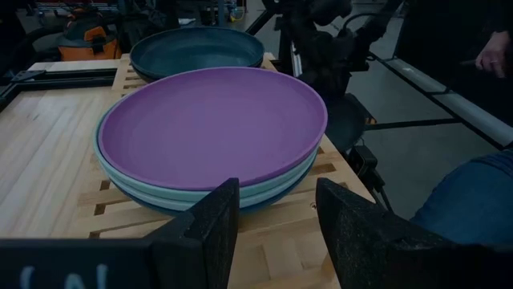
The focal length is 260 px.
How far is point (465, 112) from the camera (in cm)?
208.4
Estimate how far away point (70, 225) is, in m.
0.390
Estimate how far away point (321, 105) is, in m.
0.241
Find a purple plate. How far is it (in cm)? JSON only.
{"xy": [216, 124], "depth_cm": 26.9}
